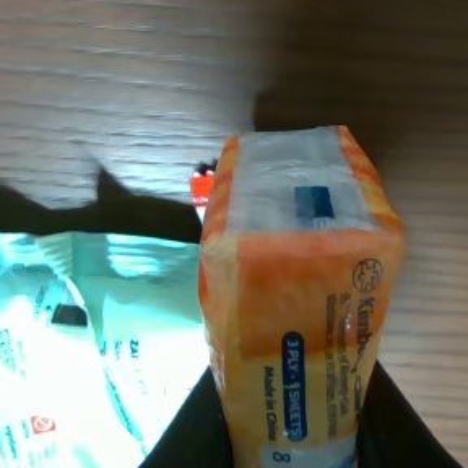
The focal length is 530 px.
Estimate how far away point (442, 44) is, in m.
0.11
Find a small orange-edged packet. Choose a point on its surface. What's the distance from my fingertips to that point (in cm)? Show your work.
Where the fingertips would meet: at (280, 396), depth ≈ 9.5 cm
Small orange-edged packet: at (303, 254), depth ≈ 6.2 cm
Ahead = object depth - fingertip depth = 6.2 - 9.5 = -3.3 cm
Right of the fingertips ≈ 0.3 cm
Down from the fingertips ≈ -2.9 cm
Total distance = √(ahead² + right² + down²) = √((-3.3)² + 0.3² + (-2.9)²) = 4.4 cm
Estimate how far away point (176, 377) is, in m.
0.11
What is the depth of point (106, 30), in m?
0.11
